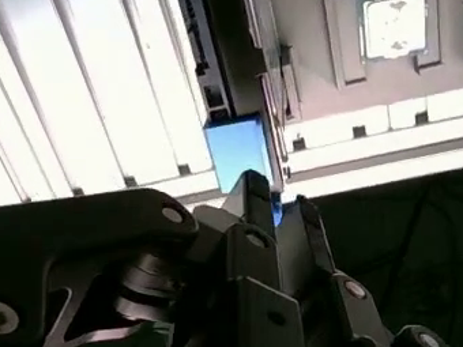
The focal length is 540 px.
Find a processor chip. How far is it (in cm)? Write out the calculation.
Position in the image: (394, 12)
Opposite edges: (361, 25), (425, 21)
Span in pixels = √((425 - 361)² + (25 - 21)²) = 64 px
Real span ≈ 3.5 cm
Distance from the camera = focal length × real span / span in pixels = 540 × 3.5 / 64 = 29.5 cm
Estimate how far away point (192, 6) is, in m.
0.173
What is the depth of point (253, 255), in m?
0.113
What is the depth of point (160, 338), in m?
0.110
